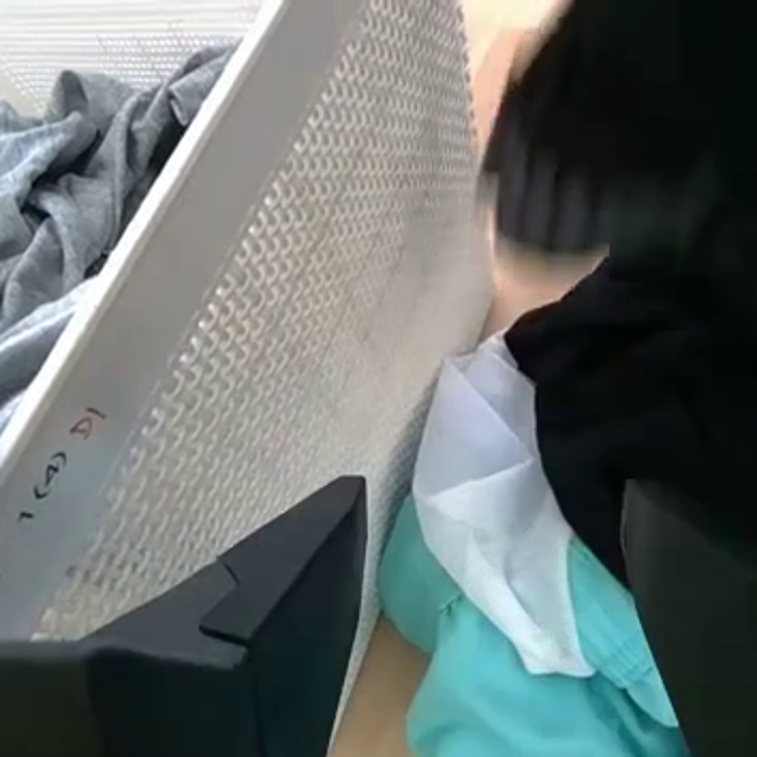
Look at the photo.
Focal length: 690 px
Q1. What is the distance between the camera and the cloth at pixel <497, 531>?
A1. 19.9 cm

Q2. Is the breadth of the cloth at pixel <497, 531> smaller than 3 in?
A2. yes

